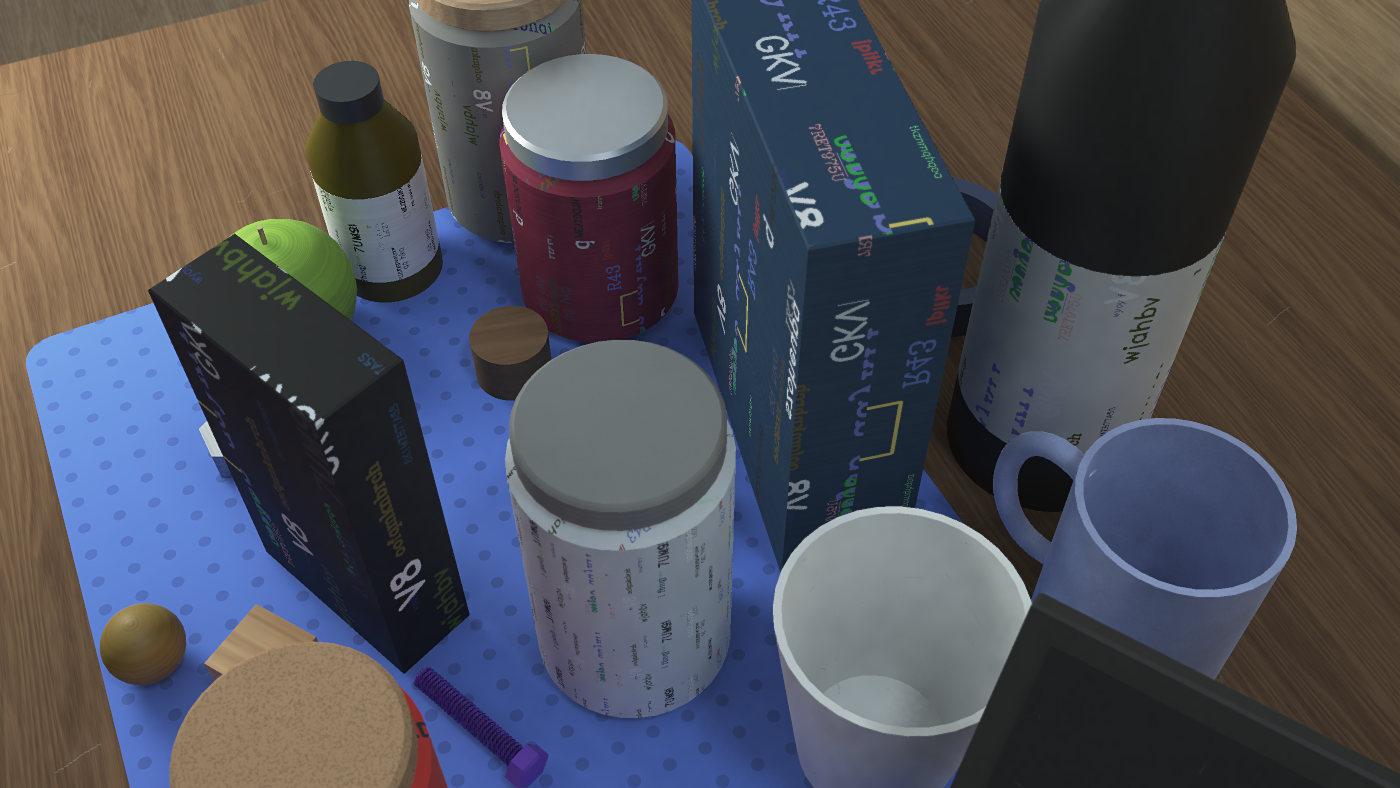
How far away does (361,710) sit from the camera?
0.421 metres

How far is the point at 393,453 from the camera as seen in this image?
1.610 ft

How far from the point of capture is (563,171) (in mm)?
608

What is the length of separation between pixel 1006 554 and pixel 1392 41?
40.0cm

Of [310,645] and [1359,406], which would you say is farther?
[1359,406]

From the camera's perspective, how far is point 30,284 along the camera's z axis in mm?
725

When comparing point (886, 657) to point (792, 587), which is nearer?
point (792, 587)

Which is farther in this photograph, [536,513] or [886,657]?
[886,657]

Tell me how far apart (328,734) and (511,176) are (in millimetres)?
293

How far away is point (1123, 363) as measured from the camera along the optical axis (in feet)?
1.812

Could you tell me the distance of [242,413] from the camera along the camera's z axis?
1.645 feet

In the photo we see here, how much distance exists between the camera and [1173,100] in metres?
0.452

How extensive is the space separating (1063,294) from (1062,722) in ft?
0.680

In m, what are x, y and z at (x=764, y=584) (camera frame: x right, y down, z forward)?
(0.028, 0.084, 0.609)

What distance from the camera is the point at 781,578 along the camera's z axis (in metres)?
0.490

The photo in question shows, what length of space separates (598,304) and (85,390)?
0.256 meters

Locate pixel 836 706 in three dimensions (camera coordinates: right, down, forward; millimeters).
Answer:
(45, 104, 459)

